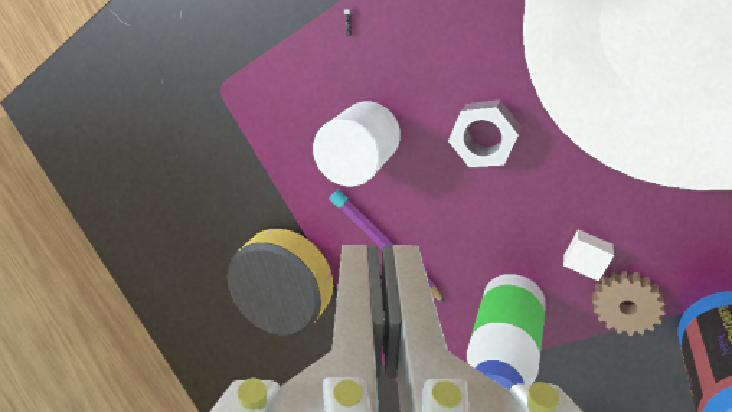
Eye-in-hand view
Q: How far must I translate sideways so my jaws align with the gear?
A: Right: 18.6 centimeters.
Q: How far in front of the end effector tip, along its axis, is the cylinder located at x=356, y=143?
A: About 22.9 centimeters.
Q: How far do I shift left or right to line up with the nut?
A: Right: 8.7 centimeters.
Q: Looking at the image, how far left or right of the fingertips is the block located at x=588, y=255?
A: Right: 15.6 centimeters.
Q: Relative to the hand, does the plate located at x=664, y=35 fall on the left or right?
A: Right.
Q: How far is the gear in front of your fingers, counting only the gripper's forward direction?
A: About 18.1 centimeters.
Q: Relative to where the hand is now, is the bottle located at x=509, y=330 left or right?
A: Right.
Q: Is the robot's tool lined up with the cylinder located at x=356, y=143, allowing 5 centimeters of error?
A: No.
